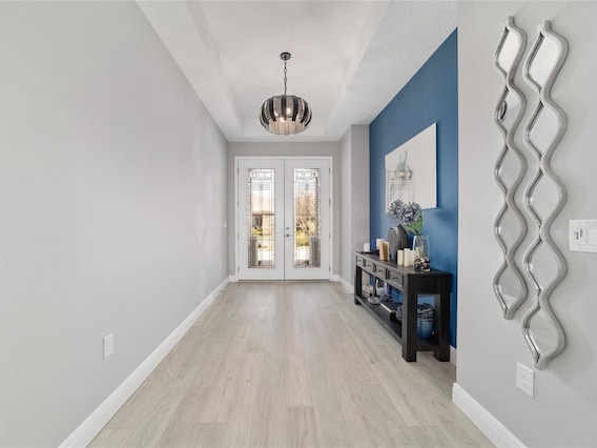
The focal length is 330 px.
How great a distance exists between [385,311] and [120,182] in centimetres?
279

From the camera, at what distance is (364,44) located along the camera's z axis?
290 cm

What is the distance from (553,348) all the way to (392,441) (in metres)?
0.86

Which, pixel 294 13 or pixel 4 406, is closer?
pixel 4 406

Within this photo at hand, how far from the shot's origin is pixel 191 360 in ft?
8.47

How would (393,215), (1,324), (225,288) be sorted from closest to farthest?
(1,324) → (393,215) → (225,288)

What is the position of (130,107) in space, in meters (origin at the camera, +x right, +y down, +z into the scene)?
(-1.09, -0.75, 2.11)

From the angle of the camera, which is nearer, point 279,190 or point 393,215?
point 393,215

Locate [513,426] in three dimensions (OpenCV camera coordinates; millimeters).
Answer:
(978, 923, 1554)

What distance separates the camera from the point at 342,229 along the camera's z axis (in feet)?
19.3

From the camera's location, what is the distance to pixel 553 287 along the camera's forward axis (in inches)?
52.0

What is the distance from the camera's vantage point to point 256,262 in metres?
6.05

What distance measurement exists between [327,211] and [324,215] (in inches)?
3.1

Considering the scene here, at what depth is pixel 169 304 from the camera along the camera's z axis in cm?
284

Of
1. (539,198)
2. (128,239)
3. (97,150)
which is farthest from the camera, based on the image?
(128,239)

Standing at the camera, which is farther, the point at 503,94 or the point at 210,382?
the point at 210,382

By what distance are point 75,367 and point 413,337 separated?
224 centimetres

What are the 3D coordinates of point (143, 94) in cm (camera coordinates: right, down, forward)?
(-109, -91, 230)

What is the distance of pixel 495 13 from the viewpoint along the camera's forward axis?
1.66 meters

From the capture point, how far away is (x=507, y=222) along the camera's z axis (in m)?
1.60

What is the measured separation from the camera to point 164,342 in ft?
8.76

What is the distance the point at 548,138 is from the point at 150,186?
236 cm

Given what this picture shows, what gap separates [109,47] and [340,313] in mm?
3322
